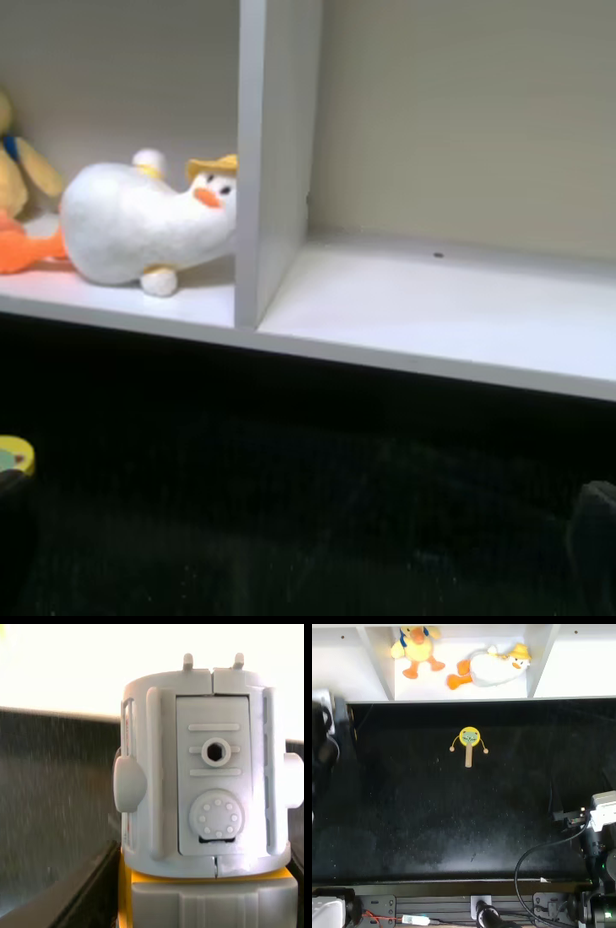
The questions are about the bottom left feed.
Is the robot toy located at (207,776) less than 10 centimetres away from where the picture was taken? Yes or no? Yes
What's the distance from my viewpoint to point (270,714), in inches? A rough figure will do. Estimated at 3 inches.
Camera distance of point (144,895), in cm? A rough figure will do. 7 centimetres from the camera.
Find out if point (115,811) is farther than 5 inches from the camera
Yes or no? Yes
